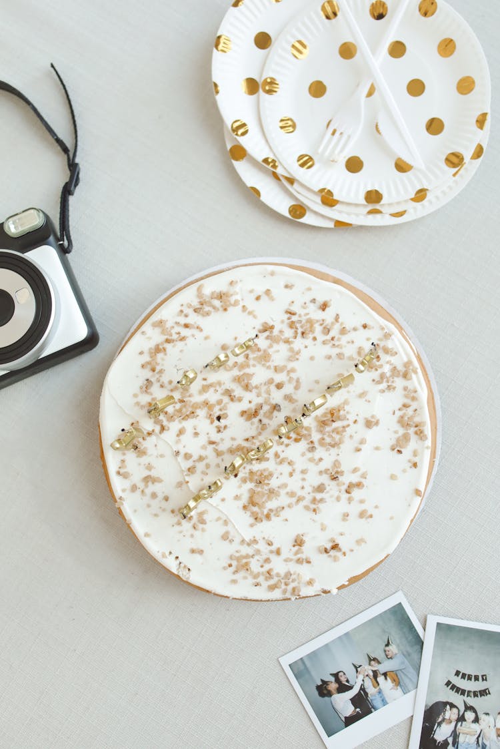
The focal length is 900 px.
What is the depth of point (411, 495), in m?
0.657
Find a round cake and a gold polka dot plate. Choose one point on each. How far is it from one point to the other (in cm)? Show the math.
Round cake: pixel (267, 431), depth ≈ 65.9 cm
Gold polka dot plate: pixel (390, 210), depth ≈ 69.3 cm
Difference in the image plane ≈ 19.3 cm
Depth difference = 69.3 - 65.9 = 3.4 cm
Straight-line distance = √(difference in the image plane² + depth difference²) = √(19.3² + 3.4²) = 19.6 cm
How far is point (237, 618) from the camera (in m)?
0.712
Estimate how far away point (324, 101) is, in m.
0.695
